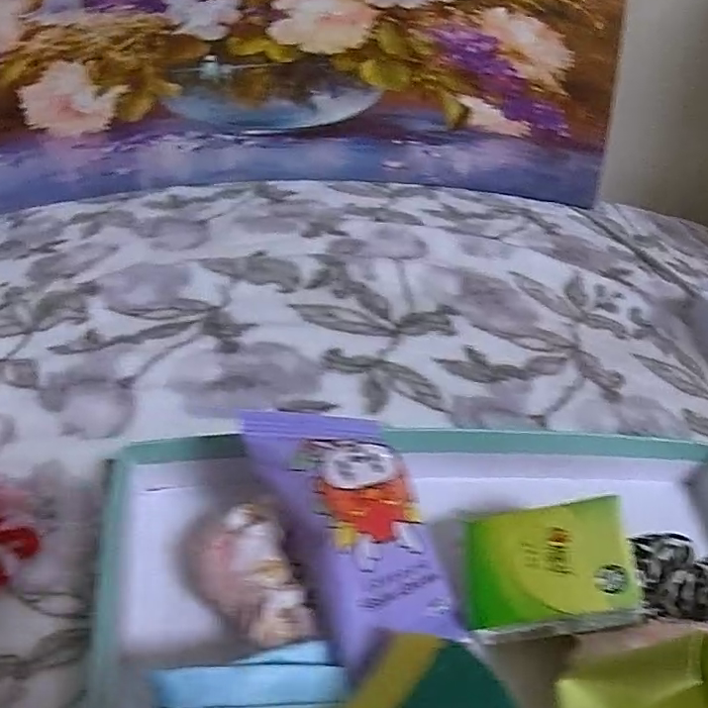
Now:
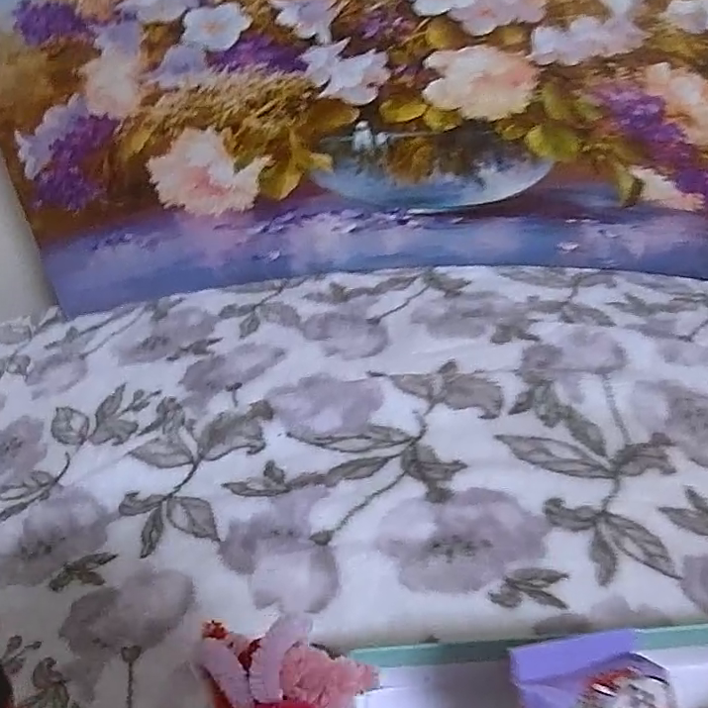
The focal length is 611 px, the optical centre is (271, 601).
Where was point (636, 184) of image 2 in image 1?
[463, 111]
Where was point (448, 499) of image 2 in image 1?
[235, 350]
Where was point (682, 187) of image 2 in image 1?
[509, 115]
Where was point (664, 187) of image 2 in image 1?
[491, 114]
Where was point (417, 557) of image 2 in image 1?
[202, 393]
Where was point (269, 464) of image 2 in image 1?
[90, 331]
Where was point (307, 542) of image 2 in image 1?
[111, 385]
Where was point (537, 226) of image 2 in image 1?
[364, 146]
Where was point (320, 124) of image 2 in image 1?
[173, 57]
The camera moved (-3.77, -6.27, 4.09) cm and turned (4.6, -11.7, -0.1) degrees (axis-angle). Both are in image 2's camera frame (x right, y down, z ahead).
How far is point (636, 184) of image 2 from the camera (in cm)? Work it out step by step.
Same point in image 1: (463, 111)
Lens distortion: too large to triangulate
Depth ≈ 30.1 cm
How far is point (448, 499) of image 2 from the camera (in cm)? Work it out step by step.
Same point in image 1: (235, 350)
Lens distortion: too large to triangulate
Depth ≈ 28.0 cm
